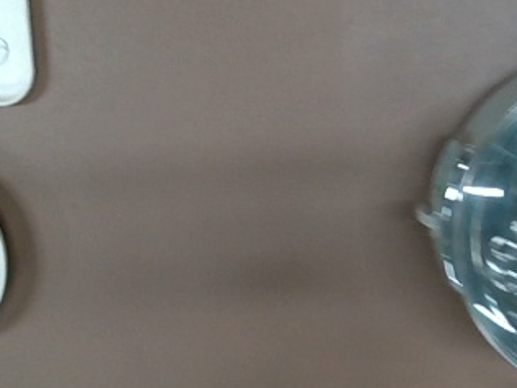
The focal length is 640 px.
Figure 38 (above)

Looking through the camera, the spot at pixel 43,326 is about 0.677 m away.
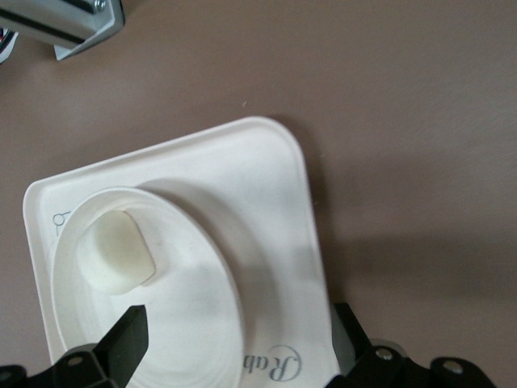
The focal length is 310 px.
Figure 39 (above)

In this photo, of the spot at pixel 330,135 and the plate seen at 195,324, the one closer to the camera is the spot at pixel 330,135.
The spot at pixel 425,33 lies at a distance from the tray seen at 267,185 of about 0.129 m.
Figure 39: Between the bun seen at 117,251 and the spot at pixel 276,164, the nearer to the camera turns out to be the spot at pixel 276,164.
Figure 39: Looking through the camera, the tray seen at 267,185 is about 0.217 m away.
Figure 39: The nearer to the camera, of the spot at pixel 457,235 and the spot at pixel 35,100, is the spot at pixel 457,235.
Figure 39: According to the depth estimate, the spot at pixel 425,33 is 0.171 m from the camera.
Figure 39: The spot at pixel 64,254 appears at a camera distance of 0.310 m.
